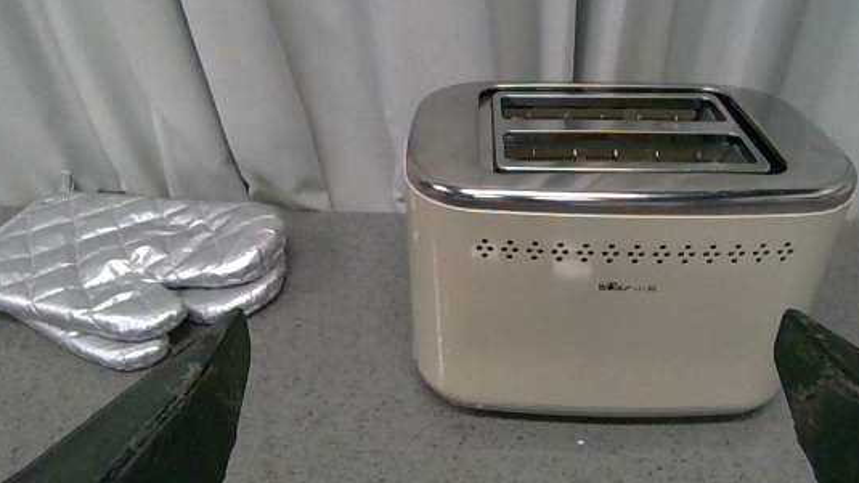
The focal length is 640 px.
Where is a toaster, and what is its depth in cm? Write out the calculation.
Location: (615, 243)
Edge pixels: (408, 249), (830, 249)
Apparent size = 830 − 408 = 422 px
Actual size ≈ 23.2 cm
Depth = focal length × actual size / apparent size = 640 × 23.2 / 422 = 35.2 cm
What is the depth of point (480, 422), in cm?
41.9
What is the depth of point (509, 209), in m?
0.33
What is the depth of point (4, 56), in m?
0.57
